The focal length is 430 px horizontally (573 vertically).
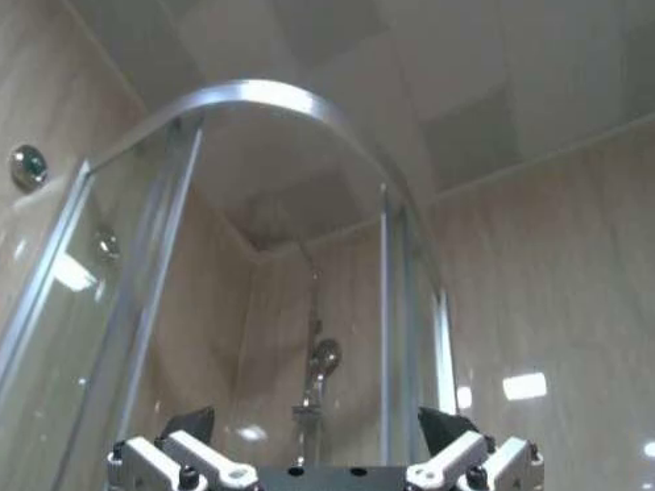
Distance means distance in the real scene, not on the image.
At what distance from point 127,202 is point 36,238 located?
24.5cm

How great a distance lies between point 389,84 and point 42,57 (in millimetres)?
1055

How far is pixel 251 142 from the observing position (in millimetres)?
1449

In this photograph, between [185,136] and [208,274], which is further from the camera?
[208,274]

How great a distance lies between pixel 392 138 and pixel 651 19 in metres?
0.737

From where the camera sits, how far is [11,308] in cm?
99.3

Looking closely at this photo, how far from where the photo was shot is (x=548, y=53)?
52.38 inches

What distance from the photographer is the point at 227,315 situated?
171.7cm

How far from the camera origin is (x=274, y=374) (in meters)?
1.599

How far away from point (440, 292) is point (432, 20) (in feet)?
2.057

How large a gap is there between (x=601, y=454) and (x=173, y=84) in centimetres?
149.4

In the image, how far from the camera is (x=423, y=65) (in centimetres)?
137.5

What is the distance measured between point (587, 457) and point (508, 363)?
0.269 meters

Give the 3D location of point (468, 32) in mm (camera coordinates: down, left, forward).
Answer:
(-463, -406, 1306)

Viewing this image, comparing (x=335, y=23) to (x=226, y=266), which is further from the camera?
(x=226, y=266)

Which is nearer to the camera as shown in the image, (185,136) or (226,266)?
(185,136)

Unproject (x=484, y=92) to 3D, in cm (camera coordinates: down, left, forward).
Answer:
(-36.1, -49.3, 142.1)

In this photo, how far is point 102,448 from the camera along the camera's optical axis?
64.9 centimetres

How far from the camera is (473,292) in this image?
1.438 m

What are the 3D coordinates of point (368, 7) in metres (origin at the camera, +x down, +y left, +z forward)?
(-0.514, -0.114, 1.276)

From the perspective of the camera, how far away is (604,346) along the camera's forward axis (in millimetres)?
1158
